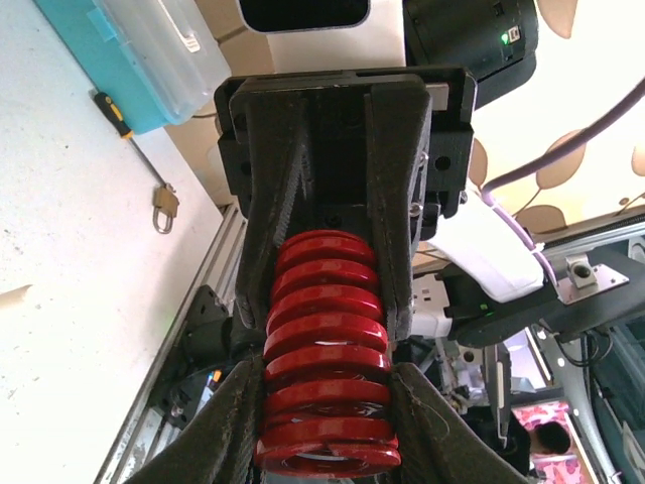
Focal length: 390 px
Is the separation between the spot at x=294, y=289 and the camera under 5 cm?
No
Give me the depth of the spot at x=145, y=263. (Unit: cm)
Somewhere near 50.0 cm.
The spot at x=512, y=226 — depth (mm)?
Roughly 362 mm from the viewpoint.
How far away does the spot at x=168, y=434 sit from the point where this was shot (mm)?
The spot at x=168, y=434 sits about 456 mm away.
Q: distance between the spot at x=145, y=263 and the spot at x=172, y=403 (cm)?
About 17.6 cm.
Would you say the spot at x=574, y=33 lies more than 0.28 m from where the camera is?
Yes
